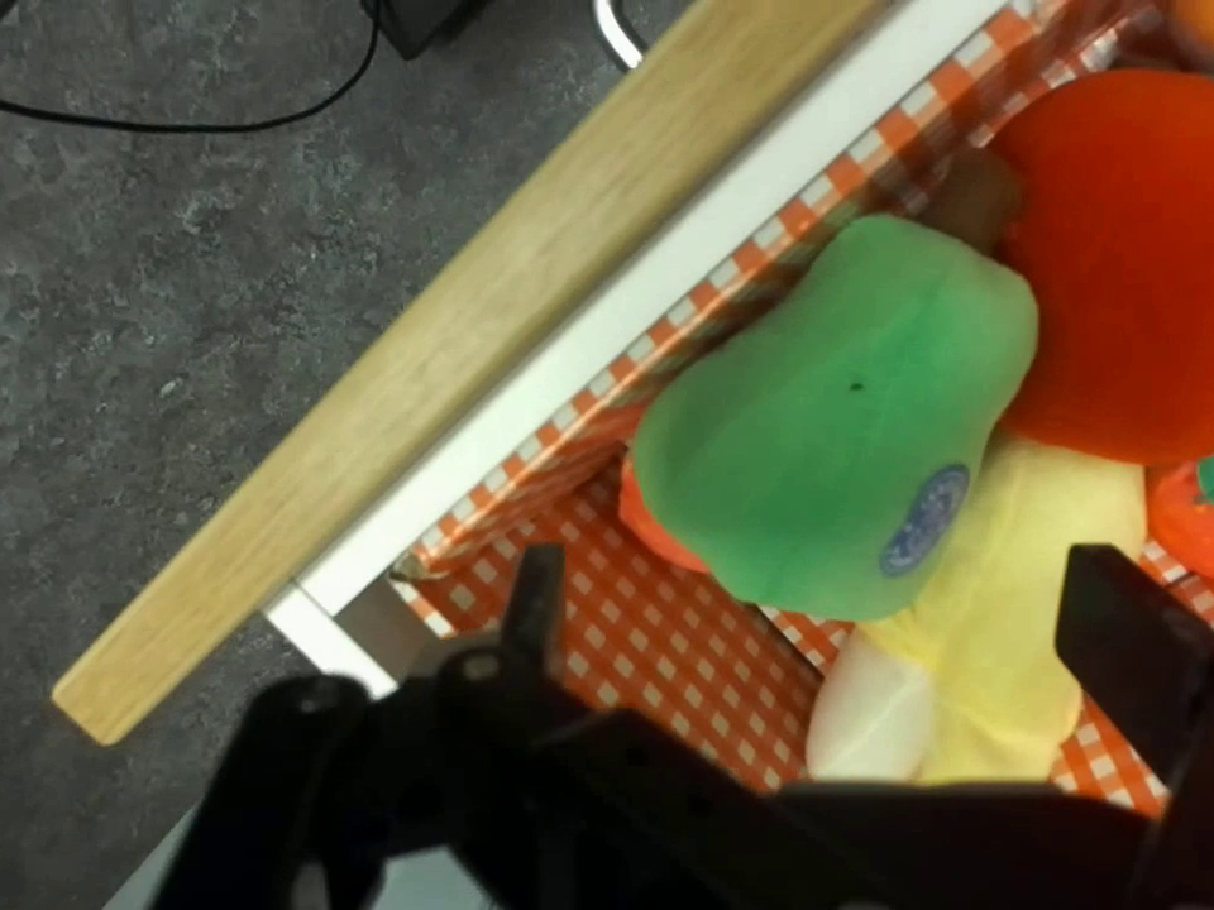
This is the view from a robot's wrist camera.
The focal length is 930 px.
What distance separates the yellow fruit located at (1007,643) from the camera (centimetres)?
About 22.4 centimetres
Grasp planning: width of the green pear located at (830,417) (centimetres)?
About 5.5 centimetres
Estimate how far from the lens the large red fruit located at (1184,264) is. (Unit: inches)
About 6.7 inches
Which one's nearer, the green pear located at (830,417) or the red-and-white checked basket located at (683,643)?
The green pear
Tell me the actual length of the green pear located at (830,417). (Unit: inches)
About 3.1 inches
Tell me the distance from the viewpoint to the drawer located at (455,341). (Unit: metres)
About 0.154 metres
